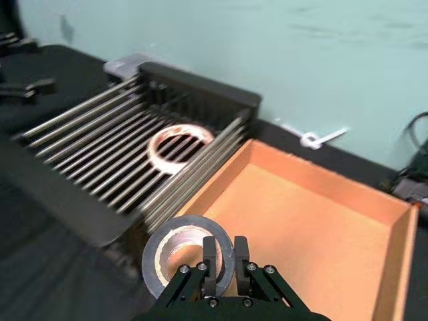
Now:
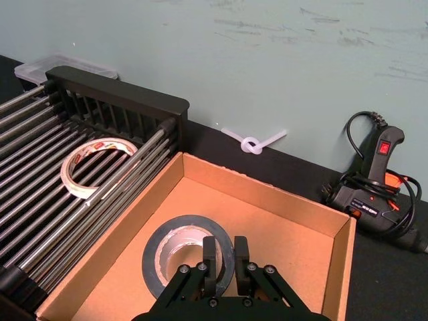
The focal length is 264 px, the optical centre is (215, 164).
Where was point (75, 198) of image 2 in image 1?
[158, 172]
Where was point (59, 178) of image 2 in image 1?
[145, 154]
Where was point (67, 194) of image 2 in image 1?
[151, 169]
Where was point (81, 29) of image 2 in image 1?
[163, 30]
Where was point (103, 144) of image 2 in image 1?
[181, 130]
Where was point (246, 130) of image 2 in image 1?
[306, 126]
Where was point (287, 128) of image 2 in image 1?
[347, 126]
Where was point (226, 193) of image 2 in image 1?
[288, 179]
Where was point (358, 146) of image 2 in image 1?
[421, 143]
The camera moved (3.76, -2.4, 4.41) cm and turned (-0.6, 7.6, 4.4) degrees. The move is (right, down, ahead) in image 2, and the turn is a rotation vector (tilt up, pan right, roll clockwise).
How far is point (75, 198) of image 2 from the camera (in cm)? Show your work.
Match in image 1: (158, 172)
Lens distortion: small
Corrected for the turn = (158, 172) rotated by (0.6, -7.6, -4.4) degrees = (121, 175)
Shift in x = 121 − 75 = 46 px
Pixels from centre = 121 − 215 = -94 px
Depth = (focal length × move right − pixels from centre × move ahead) ÷ shift = (264 × 3.76 − (-94) × 4.41) ÷ 46 = (992.64 − (-414.54)) ÷ 46 = 1407.18 ÷ 46 = 30.6 cm
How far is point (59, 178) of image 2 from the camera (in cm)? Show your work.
Match in image 1: (145, 154)
Lens distortion: small
Corrected for the turn = (145, 154) rotated by (0.6, -7.6, -4.4) degrees = (105, 158)
Shift in x = 105 − 59 = 46 px
Pixels from centre = 105 − 215 = -110 px
Depth = (focal length × move right − pixels from centre × move ahead) ÷ shift = (264 × 3.76 − (-110) × 4.41) ÷ 46 = (992.64 − (-485.1)) ÷ 46 = 1477.74 ÷ 46 = 32.1 cm
